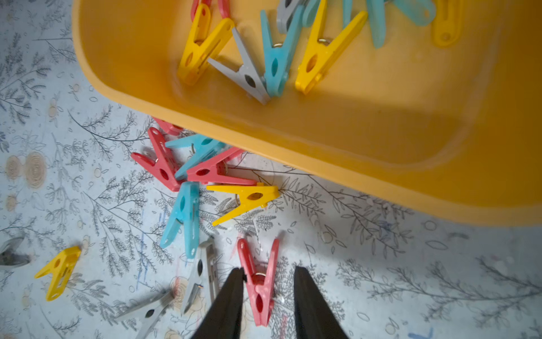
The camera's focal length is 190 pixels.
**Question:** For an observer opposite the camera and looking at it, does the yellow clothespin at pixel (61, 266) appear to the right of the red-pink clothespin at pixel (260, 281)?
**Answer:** Yes

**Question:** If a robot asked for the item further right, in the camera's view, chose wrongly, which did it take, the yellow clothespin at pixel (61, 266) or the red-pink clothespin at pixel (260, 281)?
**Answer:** The yellow clothespin

